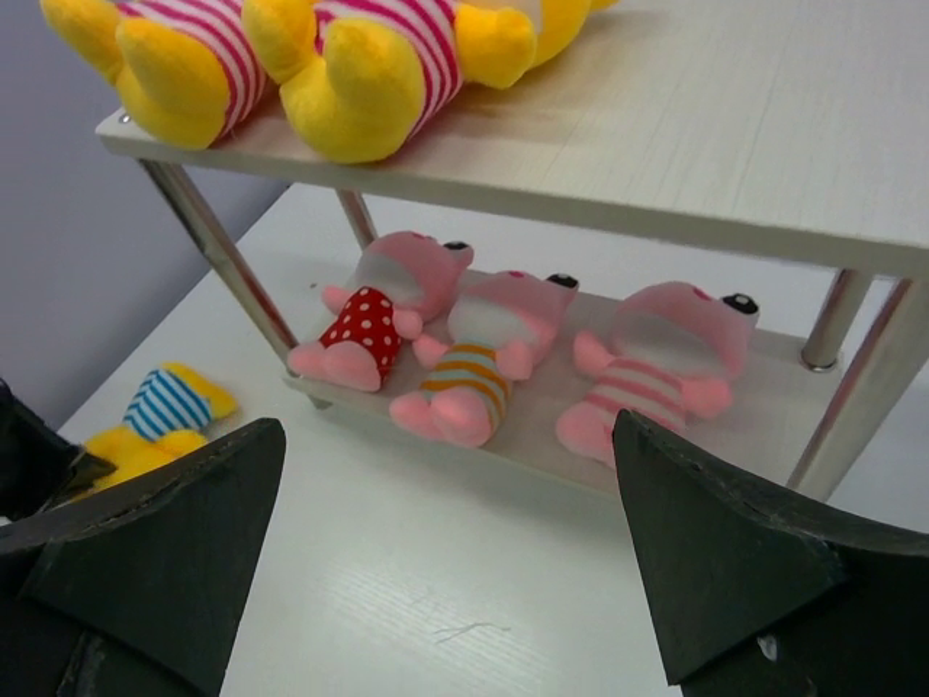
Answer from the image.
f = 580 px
Q1. If the image were cropped to keep only x < width / 2, would the pink-striped pink toy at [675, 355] be cut out?
A1. Yes.

Q2. Suppose the pink-striped shirt at [208, 21] gets flicked horizontally so it crosses the whole picture before leaving. Does it go left or right?
A2. Right.

Q3. To set a cup down right next to the pink-striped pink toy, which side of the image should it go on, left or right?
A3. Right.

